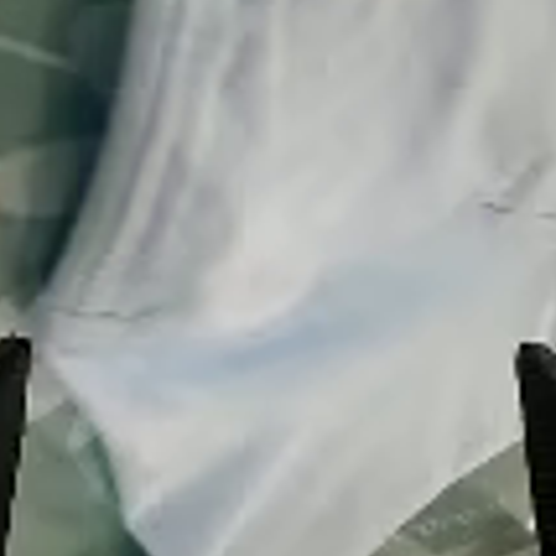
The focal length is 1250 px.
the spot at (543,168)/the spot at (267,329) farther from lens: the spot at (543,168)
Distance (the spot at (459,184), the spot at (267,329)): 5.3 cm
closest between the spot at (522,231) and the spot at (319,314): the spot at (319,314)
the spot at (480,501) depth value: 41.8 cm
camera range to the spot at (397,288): 26.7 cm
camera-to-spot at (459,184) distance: 25.7 cm
